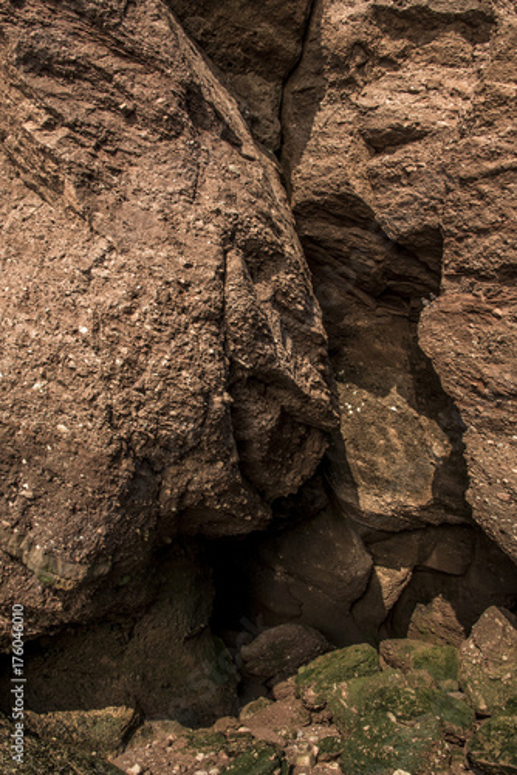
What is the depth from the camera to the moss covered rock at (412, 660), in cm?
278.1
